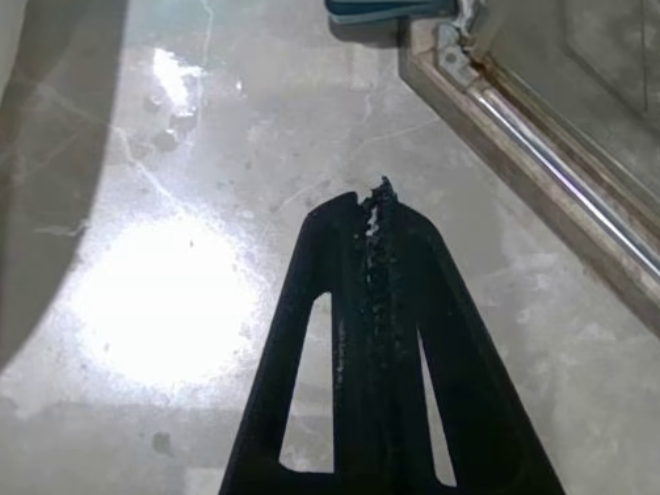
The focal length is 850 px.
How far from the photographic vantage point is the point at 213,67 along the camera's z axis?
2.236 ft

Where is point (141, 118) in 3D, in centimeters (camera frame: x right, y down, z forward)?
(-15.0, -10.2, 66.8)

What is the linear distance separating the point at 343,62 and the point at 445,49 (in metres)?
0.085

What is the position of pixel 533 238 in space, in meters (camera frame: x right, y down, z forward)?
(0.155, -0.007, 0.663)

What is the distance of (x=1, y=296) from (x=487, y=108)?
15.42 inches

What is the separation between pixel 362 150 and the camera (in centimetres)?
67.4

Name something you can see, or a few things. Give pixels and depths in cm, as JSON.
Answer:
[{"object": "floor tiles", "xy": [175, 315], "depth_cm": 63.5}]

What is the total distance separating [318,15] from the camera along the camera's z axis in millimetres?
698

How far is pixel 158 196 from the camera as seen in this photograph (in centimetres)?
65.5

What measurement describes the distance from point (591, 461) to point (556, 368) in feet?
0.233

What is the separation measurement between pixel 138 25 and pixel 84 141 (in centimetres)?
10.6

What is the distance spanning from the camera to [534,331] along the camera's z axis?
647 millimetres

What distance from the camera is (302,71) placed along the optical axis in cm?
68.5

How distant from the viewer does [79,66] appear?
0.675 m

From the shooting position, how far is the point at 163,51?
0.682m
